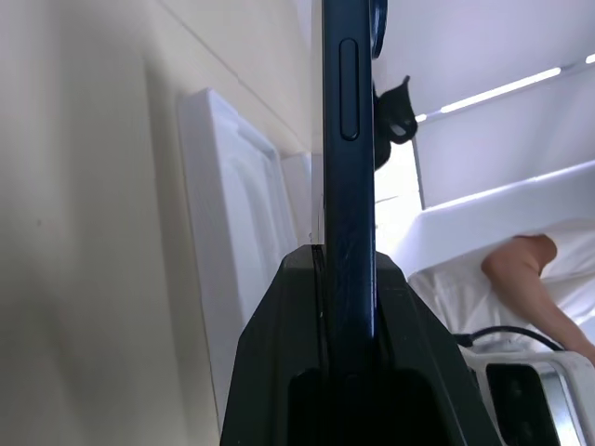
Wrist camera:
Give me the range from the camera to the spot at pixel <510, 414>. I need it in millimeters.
Looks like 171mm.

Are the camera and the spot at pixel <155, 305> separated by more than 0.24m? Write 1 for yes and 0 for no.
0

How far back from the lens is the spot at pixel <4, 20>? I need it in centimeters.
Looks like 11.3cm.

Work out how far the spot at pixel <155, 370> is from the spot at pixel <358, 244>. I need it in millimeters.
Somewhere around 100mm.

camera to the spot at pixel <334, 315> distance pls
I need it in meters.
It's about 0.063m away.

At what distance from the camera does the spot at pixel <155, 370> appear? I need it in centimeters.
The spot at pixel <155, 370> sits about 12.8cm away.

